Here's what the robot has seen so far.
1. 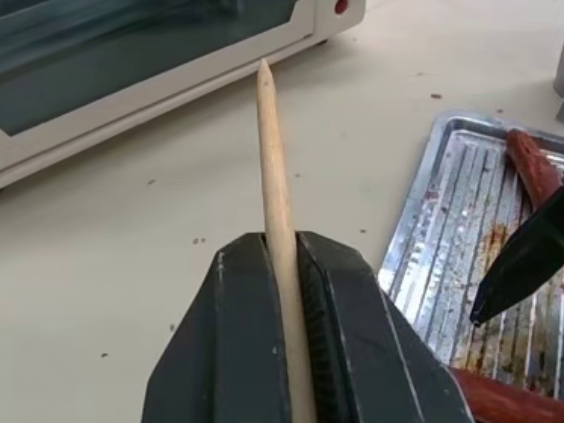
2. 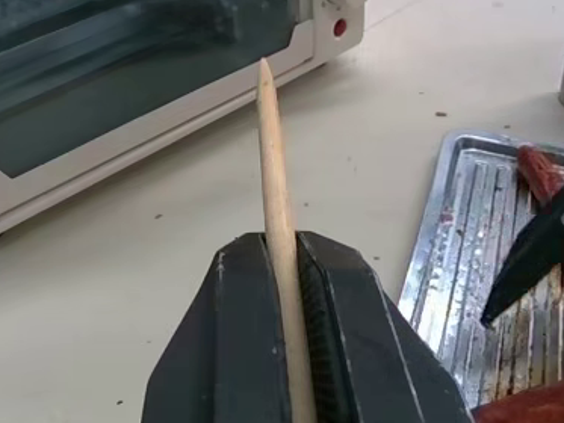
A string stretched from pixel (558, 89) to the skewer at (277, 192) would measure 398 millimeters.
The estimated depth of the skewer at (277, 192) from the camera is 107 millimeters.
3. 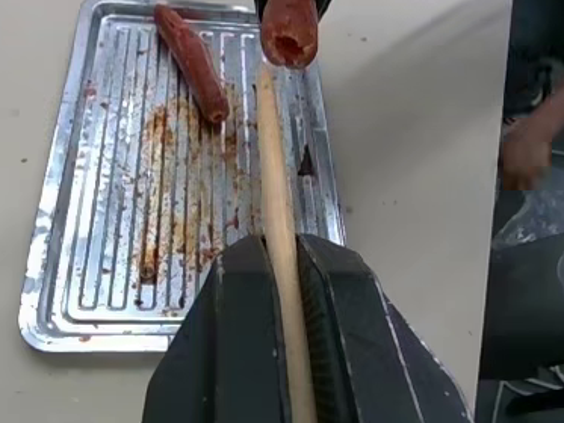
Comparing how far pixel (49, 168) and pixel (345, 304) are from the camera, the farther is pixel (49, 168).
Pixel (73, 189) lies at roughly 275 millimeters from the camera.
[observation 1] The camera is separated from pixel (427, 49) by 480 millimeters.
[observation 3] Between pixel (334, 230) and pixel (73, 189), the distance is 124 millimeters.
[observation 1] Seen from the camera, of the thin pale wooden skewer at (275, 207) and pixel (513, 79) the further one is pixel (513, 79).
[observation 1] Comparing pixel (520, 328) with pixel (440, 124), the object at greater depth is pixel (440, 124).
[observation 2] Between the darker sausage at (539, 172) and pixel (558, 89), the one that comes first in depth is the darker sausage at (539, 172).
